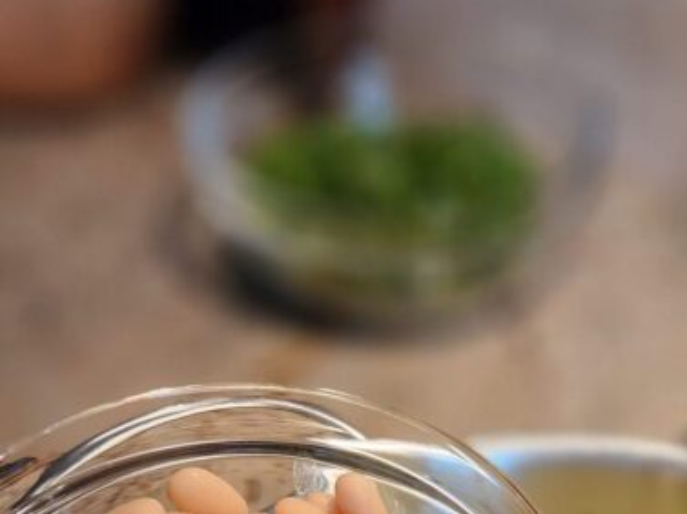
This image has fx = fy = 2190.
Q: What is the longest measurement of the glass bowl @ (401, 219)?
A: around 17.3 centimetres
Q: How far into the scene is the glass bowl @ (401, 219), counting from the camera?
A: around 89.6 centimetres
